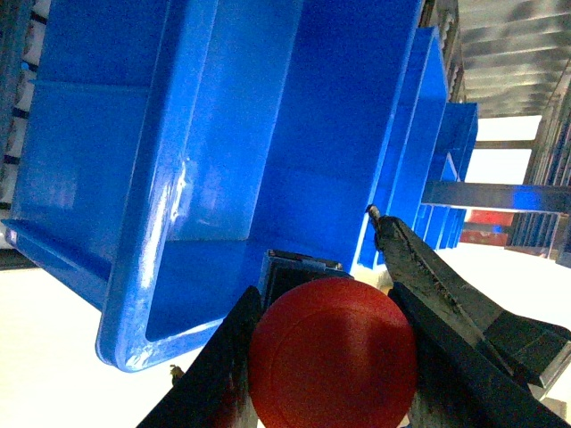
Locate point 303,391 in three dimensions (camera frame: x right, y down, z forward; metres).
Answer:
(0.004, 0.036, 0.073)

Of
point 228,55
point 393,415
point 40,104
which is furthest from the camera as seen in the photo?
point 228,55

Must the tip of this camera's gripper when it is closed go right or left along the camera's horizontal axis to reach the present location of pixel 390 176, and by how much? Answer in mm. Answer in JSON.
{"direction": "right", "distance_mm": 171}

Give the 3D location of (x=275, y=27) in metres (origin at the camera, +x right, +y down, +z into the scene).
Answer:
(-0.014, -0.267, 0.492)

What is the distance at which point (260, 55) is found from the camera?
1.577ft

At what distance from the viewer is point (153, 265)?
175mm

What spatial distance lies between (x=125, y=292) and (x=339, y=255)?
368mm

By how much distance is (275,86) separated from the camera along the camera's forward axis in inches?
20.69

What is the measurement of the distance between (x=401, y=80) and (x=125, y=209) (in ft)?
1.394

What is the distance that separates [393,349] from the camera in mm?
77

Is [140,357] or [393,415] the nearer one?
[393,415]

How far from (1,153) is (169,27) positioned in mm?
208

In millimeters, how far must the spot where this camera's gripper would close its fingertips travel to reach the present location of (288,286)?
8

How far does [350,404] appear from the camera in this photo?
73 millimetres

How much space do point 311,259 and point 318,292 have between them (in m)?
0.030

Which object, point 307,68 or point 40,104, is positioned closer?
point 40,104

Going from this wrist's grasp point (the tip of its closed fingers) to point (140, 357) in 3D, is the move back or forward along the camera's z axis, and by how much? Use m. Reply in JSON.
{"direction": "forward", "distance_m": 0.082}

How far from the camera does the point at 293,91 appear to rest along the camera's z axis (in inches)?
20.90

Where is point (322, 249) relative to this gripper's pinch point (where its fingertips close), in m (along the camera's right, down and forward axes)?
(0.044, 0.022, 0.413)

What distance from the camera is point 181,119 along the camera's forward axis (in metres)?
0.171

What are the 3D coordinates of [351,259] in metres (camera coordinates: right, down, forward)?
(0.091, 0.057, 0.497)

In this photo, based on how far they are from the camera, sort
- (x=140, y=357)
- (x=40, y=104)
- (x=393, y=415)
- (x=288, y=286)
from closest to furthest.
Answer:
(x=393, y=415)
(x=288, y=286)
(x=140, y=357)
(x=40, y=104)

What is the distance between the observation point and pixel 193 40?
0.547ft

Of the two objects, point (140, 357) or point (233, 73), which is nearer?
point (140, 357)

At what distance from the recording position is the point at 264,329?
0.251 feet

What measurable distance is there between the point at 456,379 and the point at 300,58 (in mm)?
535

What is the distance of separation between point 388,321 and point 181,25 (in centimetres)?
15.5
